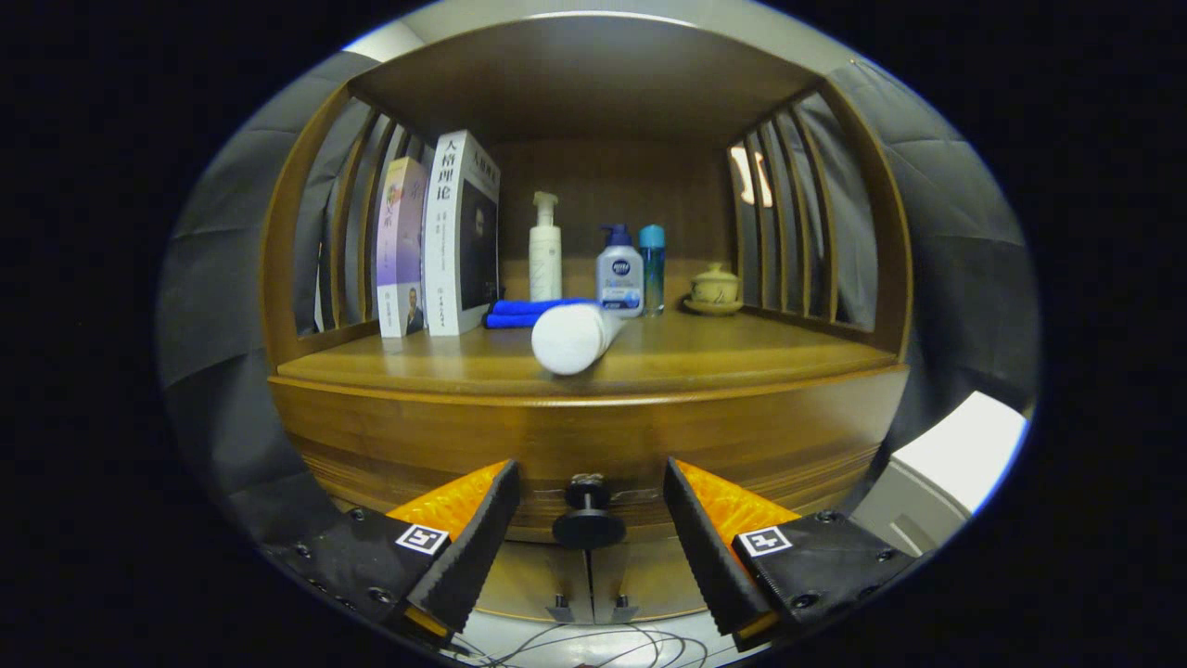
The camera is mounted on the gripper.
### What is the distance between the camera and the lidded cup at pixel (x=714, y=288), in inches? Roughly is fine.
approx. 16 in

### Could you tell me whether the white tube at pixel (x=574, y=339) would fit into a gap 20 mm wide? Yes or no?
no

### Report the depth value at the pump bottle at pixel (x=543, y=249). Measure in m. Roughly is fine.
approx. 0.37 m

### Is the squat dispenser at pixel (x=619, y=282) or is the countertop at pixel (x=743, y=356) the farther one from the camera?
the squat dispenser

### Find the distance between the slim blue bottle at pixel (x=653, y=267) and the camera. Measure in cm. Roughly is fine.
approx. 40 cm

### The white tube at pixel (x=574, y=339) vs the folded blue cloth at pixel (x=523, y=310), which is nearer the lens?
the white tube

